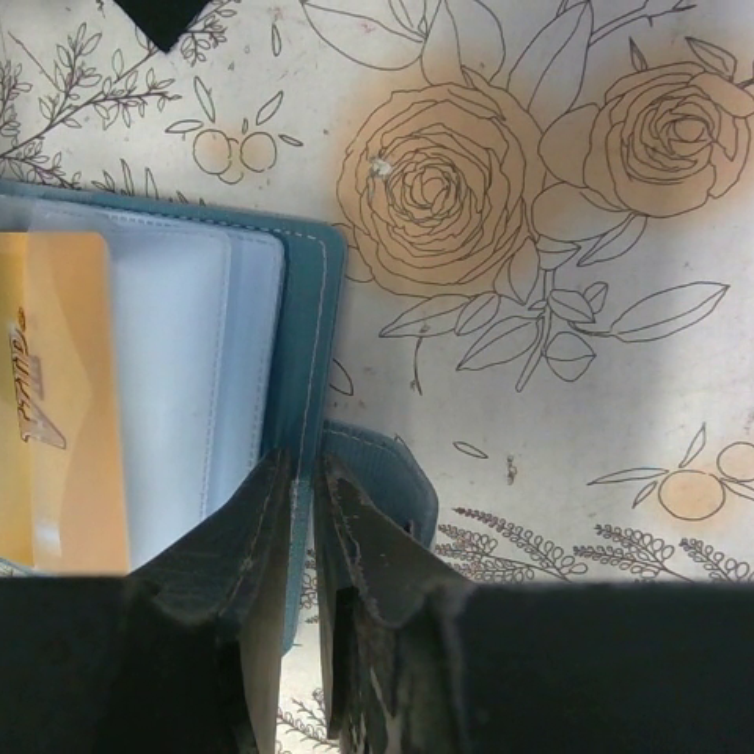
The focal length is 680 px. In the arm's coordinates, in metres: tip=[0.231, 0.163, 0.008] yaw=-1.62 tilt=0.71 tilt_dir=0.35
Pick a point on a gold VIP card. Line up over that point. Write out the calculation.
Gold VIP card: at (22, 278)
Going straight down, the gripper lands at: (306, 462)
Error right in the image ≈ -0.063 m
Error up in the image ≈ 0.041 m
Image right, in the arm's axes = (cos(yaw), sin(yaw)) = (cos(-1.62), sin(-1.62)) = (-0.049, -0.999)
Image up, in the arm's axes = (-sin(yaw), cos(yaw)) = (0.999, -0.049)
Move = error right × image right + error up × image up = -0.063 × (-0.049, -0.999) + 0.041 × (0.999, -0.049) = (0.044, 0.061) m
Target = tip + move = (0.231, 0.163) + (0.044, 0.061) = (0.275, 0.224) m
Distance to move = √(0.044² + 0.061²) = 0.075 m
Lined up before the move (within 0.02 m)? 0.075 ≥ 0.02, so no
